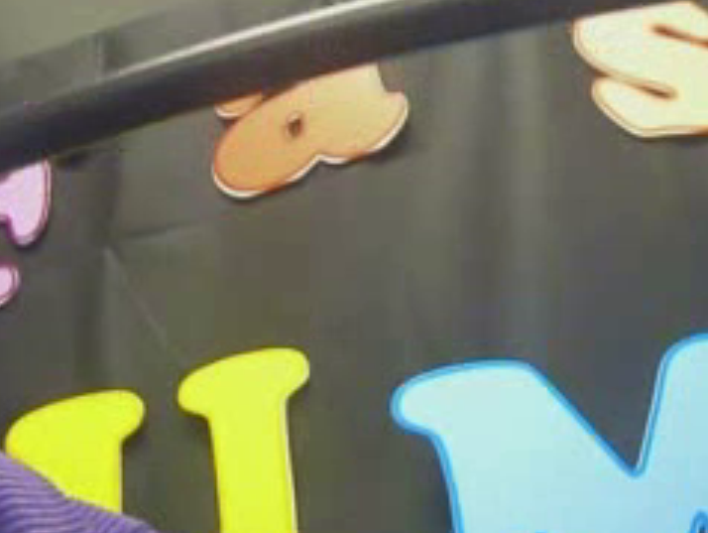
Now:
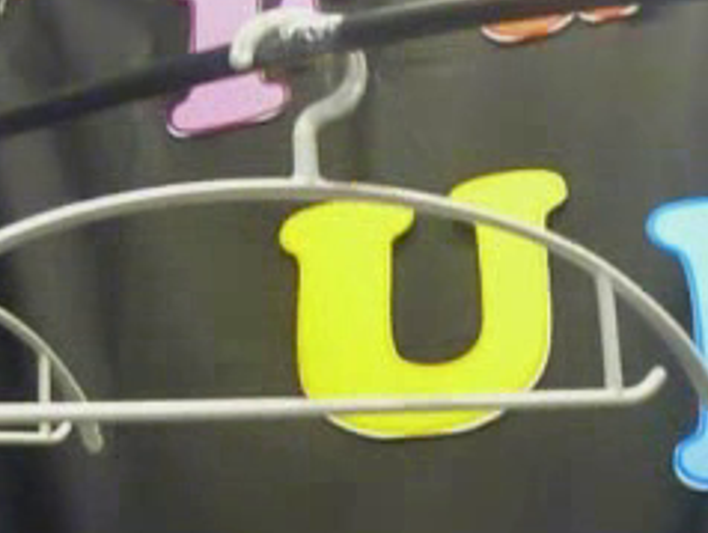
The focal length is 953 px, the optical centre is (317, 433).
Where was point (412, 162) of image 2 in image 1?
[143, 350]
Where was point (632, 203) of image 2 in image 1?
[378, 380]
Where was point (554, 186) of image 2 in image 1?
[295, 365]
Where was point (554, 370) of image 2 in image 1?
out of view
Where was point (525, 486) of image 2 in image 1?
out of view
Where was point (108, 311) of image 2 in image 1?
out of view
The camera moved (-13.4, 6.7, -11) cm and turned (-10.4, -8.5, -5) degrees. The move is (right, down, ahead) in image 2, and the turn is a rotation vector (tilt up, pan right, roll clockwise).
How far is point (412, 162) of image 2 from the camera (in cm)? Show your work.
In image 1: (143, 350)
Lens distortion: too large to triangulate
Estimated depth ≈ 104.8 cm
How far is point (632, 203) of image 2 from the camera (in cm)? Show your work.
In image 1: (378, 380)
Lens distortion: too large to triangulate
Estimated depth ≈ 91.7 cm
